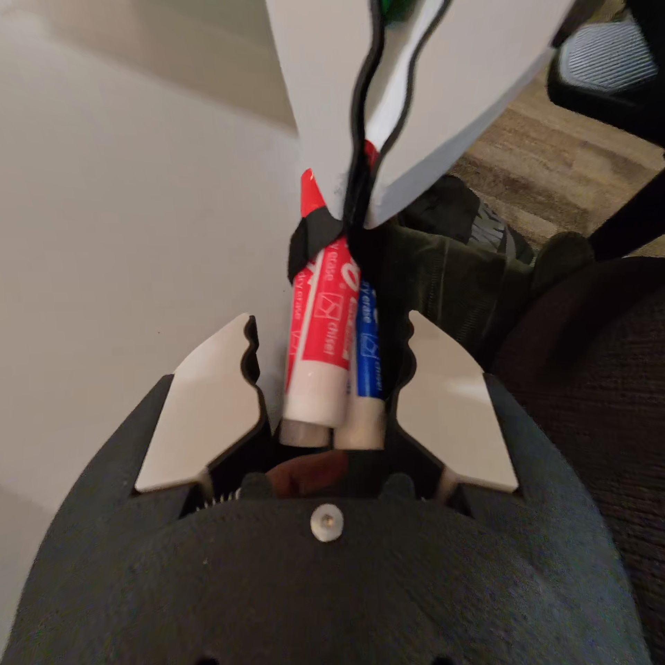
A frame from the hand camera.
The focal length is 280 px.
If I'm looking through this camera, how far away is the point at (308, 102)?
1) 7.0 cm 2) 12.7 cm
1)
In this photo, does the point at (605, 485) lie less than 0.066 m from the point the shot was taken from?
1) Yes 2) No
2)
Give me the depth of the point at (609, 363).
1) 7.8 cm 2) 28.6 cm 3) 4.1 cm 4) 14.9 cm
4)
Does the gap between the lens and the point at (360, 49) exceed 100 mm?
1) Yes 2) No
2)
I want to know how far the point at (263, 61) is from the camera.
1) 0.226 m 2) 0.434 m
1)
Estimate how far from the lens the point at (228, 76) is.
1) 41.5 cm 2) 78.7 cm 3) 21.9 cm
3)
